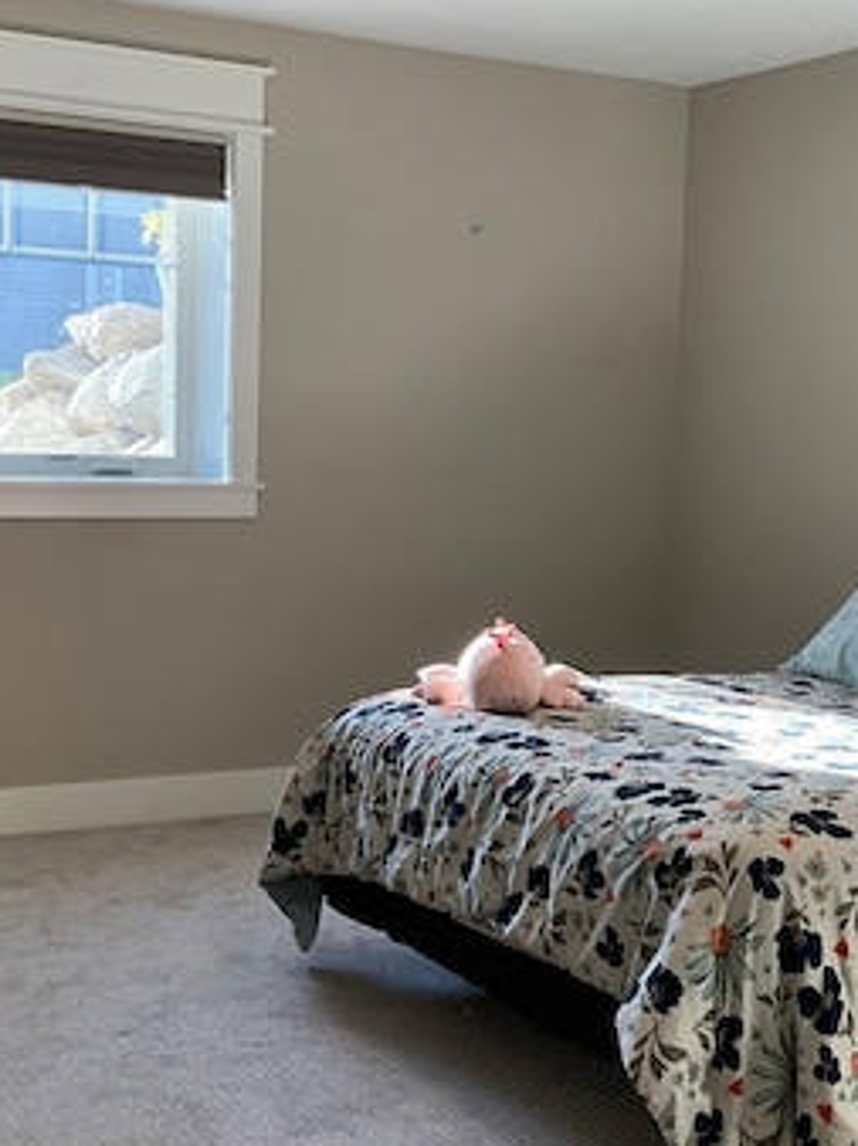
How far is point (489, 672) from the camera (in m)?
3.541
